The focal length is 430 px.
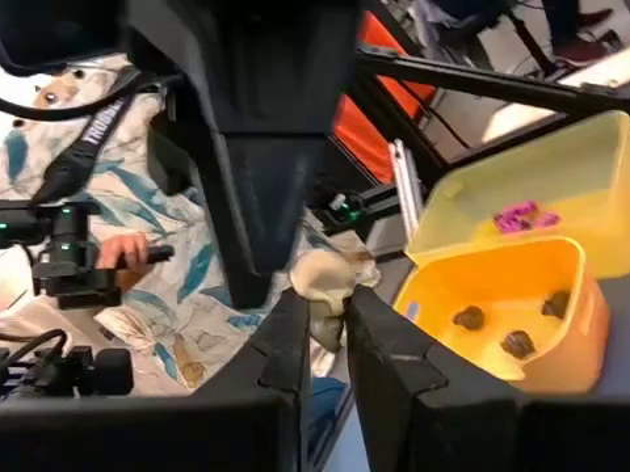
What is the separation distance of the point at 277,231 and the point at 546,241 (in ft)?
0.90

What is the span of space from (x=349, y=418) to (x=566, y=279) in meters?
0.23

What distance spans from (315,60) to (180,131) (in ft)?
0.24

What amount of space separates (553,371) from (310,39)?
25.3 cm

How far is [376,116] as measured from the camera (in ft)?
1.84

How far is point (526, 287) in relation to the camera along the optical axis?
0.36 m

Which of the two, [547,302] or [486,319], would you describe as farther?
[486,319]

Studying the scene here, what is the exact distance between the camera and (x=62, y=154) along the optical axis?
64.4 centimetres

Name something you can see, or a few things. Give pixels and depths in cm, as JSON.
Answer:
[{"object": "cream-white trinket", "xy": [331, 287], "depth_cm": 9.9}]

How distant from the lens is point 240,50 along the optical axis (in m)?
0.10

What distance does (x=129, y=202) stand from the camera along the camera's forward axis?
2.01 meters

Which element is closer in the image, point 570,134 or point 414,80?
point 570,134

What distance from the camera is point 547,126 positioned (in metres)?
0.51

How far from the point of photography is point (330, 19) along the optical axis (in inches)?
4.34

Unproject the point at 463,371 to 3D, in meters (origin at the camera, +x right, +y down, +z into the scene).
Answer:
(0.022, 0.020, 0.064)

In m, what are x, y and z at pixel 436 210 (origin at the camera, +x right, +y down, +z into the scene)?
(0.131, -0.028, 0.474)

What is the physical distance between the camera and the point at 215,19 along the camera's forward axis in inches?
3.99

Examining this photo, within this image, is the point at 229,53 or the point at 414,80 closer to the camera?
the point at 229,53
